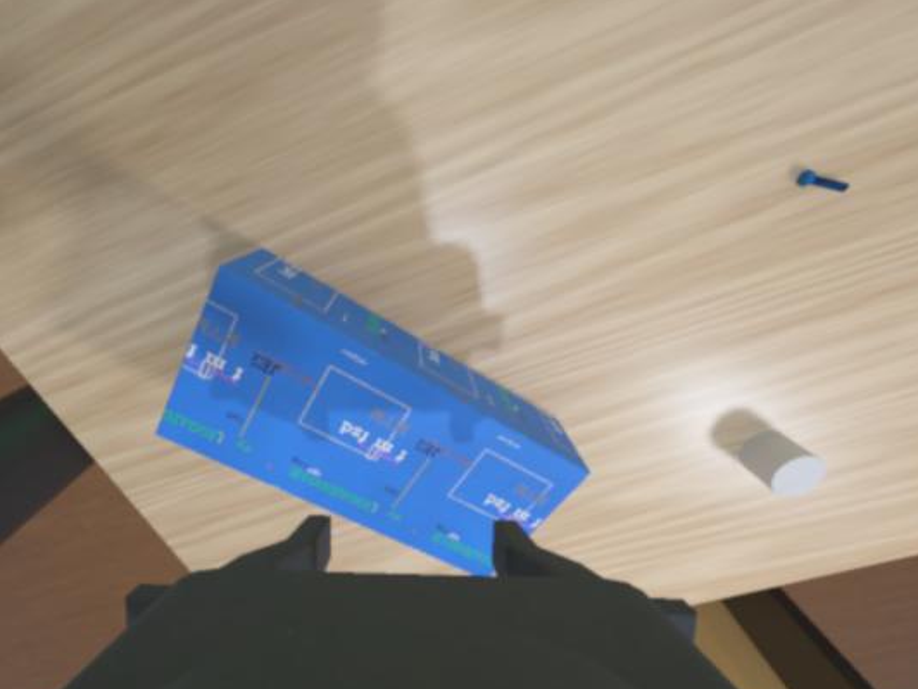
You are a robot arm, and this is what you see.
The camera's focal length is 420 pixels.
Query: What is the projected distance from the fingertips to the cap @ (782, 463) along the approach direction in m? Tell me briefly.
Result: About 0.100 m, forward only.
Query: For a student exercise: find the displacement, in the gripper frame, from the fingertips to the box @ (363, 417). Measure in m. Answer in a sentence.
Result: Move 0.022 m to the left, 0.032 m up and 0.055 m forward.
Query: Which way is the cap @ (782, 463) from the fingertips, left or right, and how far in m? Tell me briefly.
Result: 0.207 m to the right, more or less.
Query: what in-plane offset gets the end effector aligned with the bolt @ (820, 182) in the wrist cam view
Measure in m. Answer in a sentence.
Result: I'd say 0.185 m to the right and 0.138 m up.
